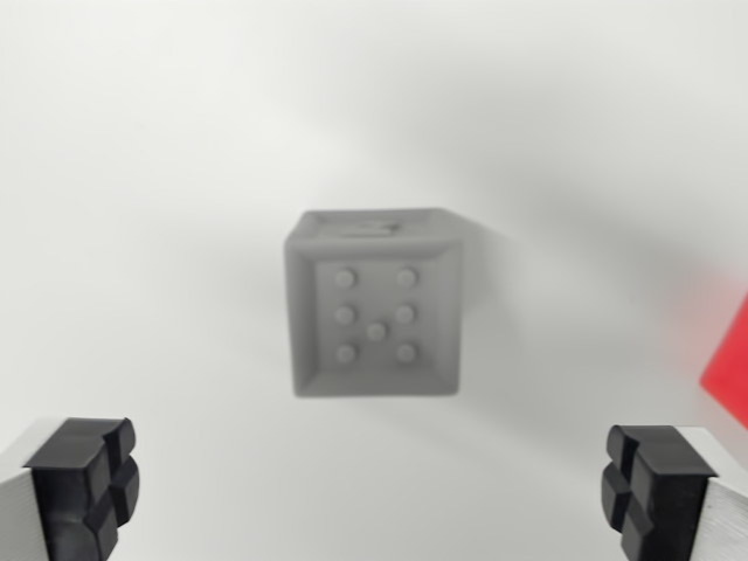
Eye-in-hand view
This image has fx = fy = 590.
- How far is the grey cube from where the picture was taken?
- Roughly 7.3 inches
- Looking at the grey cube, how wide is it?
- Roughly 2.1 inches
